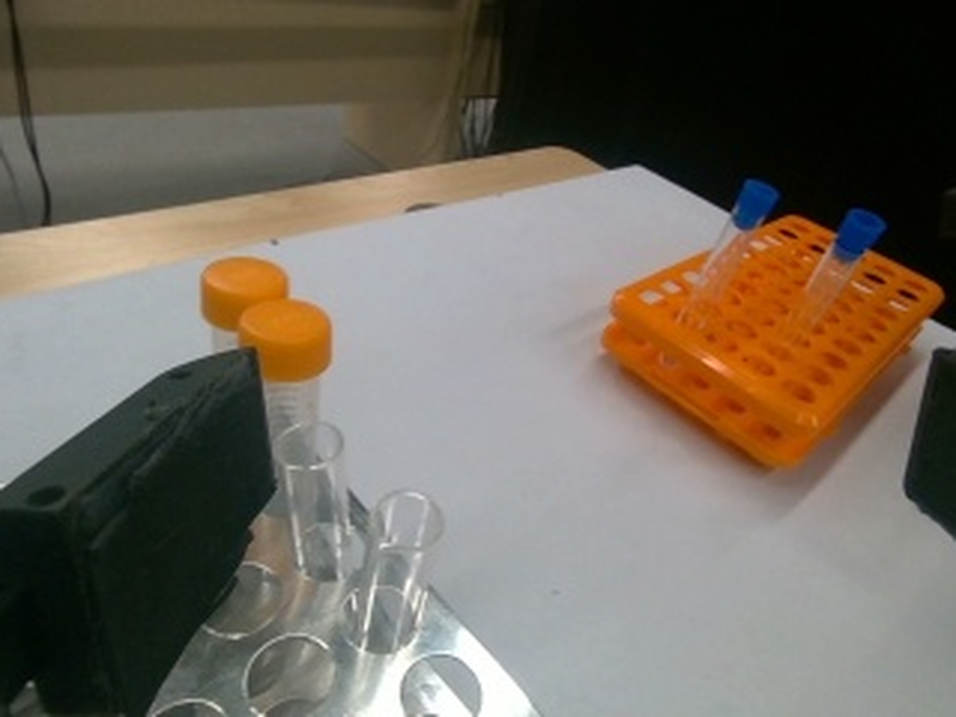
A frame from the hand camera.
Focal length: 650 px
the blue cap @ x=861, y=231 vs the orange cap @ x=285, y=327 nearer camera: orange cap
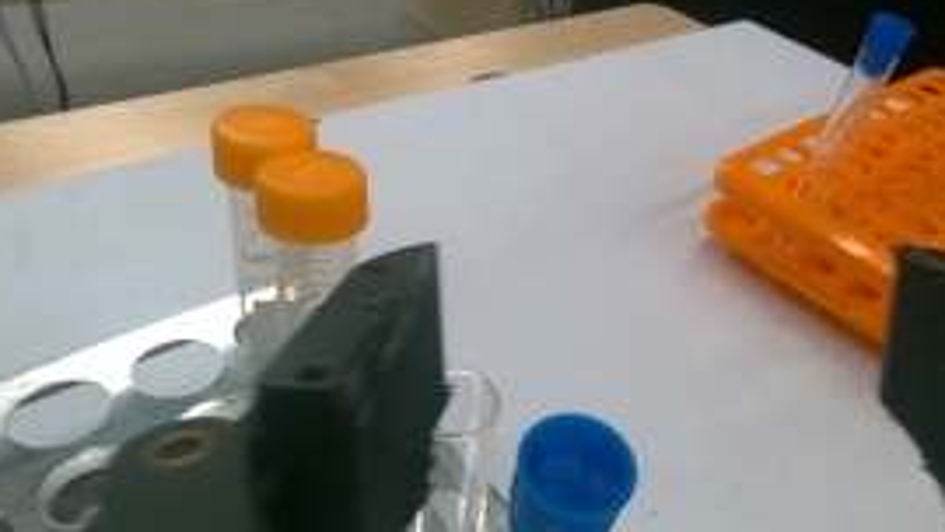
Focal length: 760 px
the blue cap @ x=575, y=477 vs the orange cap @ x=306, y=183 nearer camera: blue cap
